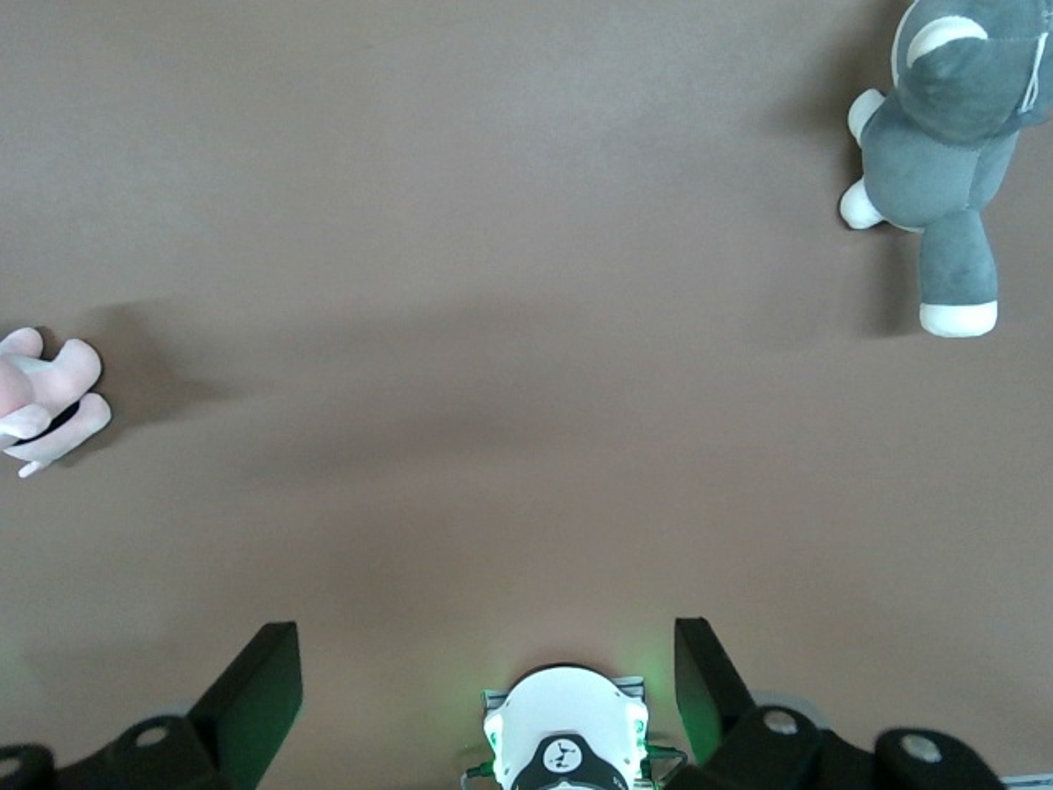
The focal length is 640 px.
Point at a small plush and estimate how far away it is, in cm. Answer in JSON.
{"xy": [971, 58], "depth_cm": 38.7}
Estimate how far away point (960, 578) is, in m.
0.668
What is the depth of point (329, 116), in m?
0.545
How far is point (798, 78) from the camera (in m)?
0.528
